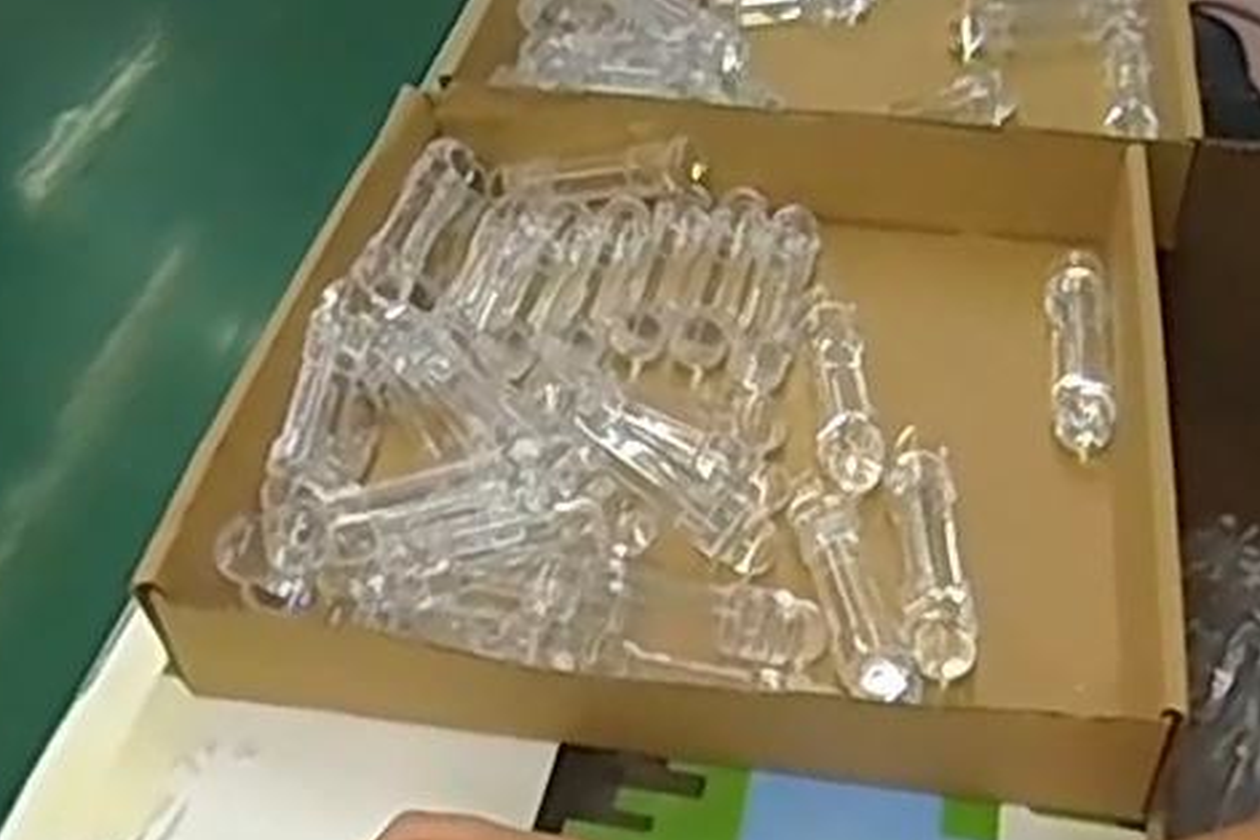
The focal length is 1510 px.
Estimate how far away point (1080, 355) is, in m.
0.561
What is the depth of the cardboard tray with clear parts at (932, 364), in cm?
54.3
